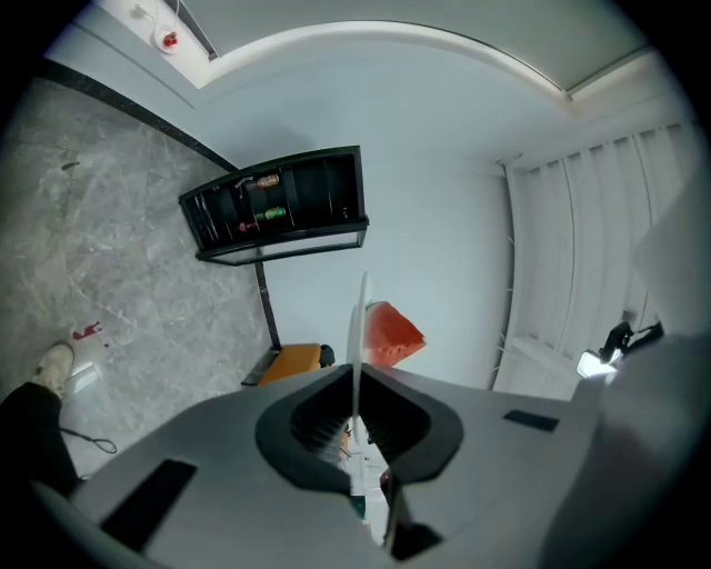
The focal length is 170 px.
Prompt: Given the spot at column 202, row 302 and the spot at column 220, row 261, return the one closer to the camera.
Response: The spot at column 202, row 302.

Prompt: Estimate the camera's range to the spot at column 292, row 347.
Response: 1627 millimetres.

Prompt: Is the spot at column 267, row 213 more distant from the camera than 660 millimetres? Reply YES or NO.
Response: YES.

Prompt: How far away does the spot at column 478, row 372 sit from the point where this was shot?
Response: 1671 millimetres.

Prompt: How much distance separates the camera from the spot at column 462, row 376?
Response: 1673 millimetres.

